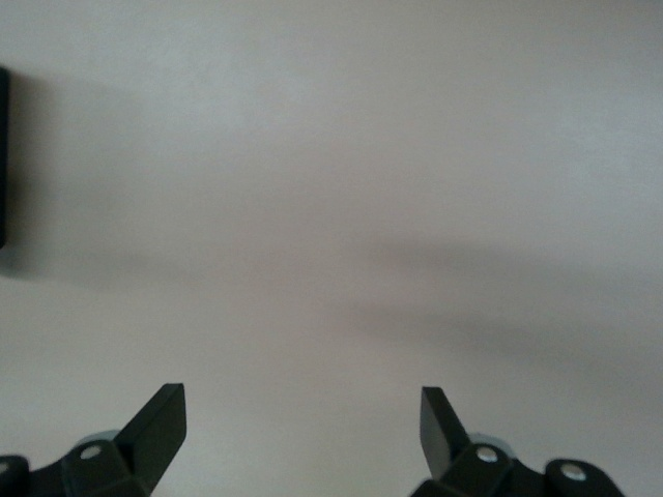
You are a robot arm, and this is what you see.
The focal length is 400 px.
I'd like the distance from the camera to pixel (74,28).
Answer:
around 0.44 meters
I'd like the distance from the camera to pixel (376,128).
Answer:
around 0.45 meters
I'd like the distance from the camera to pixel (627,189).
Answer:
around 0.45 meters
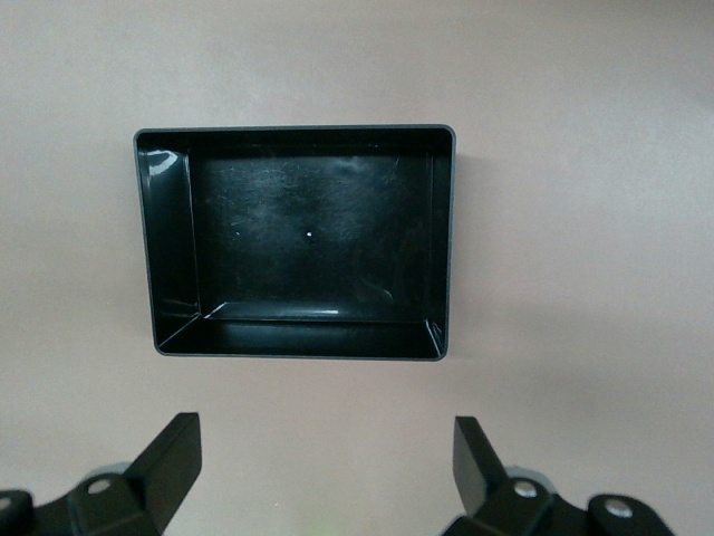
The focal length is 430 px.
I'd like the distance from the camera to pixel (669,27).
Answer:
around 0.47 meters
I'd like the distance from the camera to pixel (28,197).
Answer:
around 0.55 meters
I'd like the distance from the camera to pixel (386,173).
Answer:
around 0.52 meters
